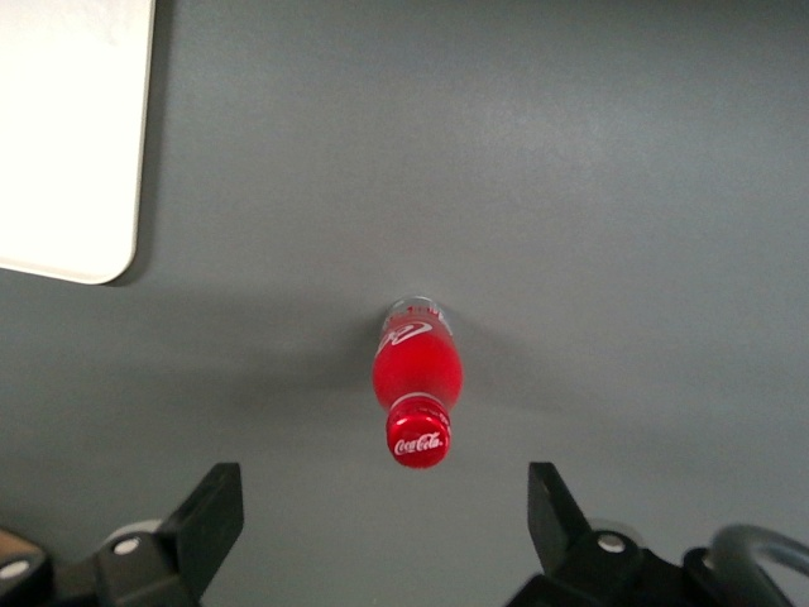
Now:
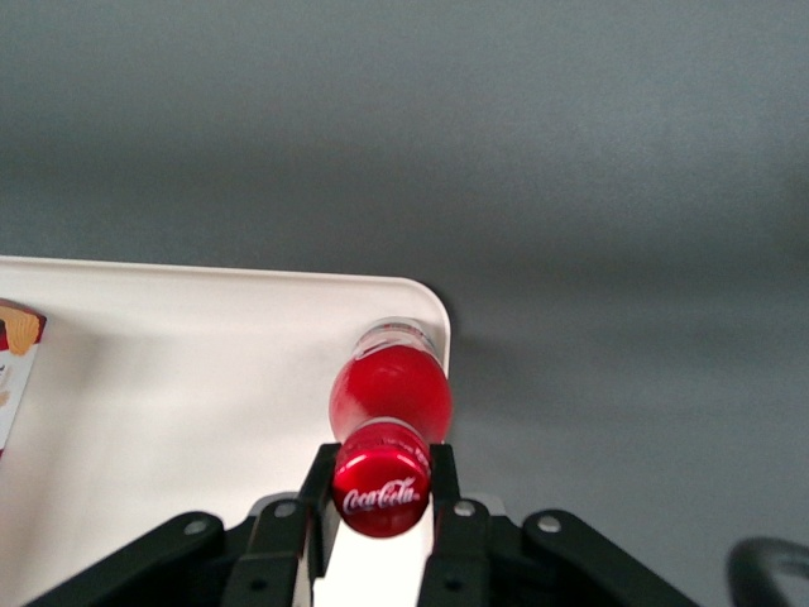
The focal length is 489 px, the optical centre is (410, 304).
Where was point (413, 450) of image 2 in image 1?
moved
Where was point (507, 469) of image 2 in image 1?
[206, 102]
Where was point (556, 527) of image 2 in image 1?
on the gripper
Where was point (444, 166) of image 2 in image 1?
out of view
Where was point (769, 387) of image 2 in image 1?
[468, 65]
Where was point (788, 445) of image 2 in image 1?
[476, 125]
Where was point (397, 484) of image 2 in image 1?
moved
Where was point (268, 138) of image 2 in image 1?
out of view
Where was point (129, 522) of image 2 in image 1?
out of view
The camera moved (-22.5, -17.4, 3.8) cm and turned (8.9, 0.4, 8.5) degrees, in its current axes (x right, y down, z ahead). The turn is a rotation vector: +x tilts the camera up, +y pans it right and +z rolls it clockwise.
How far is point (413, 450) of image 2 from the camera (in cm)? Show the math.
Same point in image 1: it moved, so can't triangulate
Depth by eye ≈ 12.6 cm
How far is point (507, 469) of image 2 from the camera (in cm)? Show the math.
Same point in image 1: (206, 102)
Lens distortion: small
Corrected for the turn = (206, 102) rotated by (-8.9, -0.4, -8.5) degrees = (190, 216)
Shift in x = 190 - 507 = -317 px
Pixels from centre = 190 - 410 = -220 px
Depth = (focal length * move right - pixels from centre * move ahead) / shift = (489 * (-22.5) - (-220) * 3.8) / (-317) = (-11002.5 - (-836)) / (-317) = -10166.5 / (-317) = 32.1 cm
